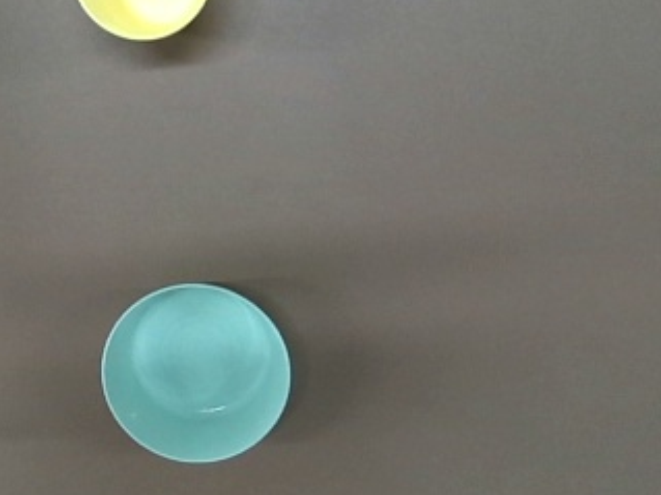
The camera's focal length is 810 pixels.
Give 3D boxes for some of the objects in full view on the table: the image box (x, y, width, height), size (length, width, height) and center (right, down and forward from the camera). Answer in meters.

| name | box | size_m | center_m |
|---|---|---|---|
| teal bowl | [102, 284, 188, 180] | [0.118, 0.115, 0.032] | [-0.092, 0.084, 0.540] |

